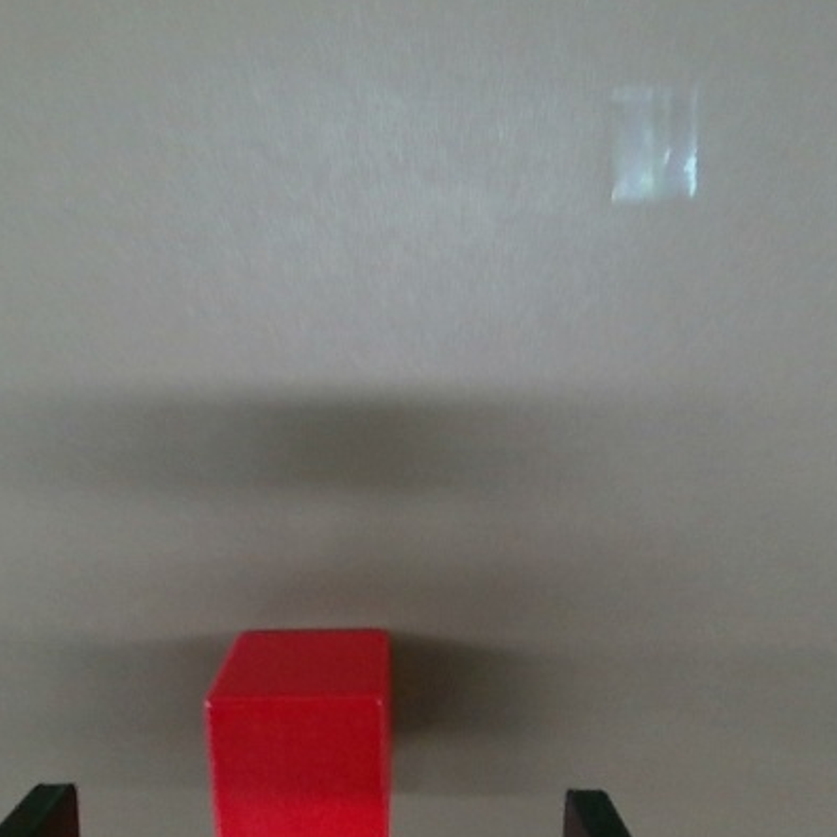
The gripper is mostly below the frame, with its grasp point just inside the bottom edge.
(1) Relative to the TCP, is the red block off to the right?
Solution: no
(2) How far ahead of the fingertips is the red block, measured along the gripper's pointing direction?
Solution: 6.0 cm
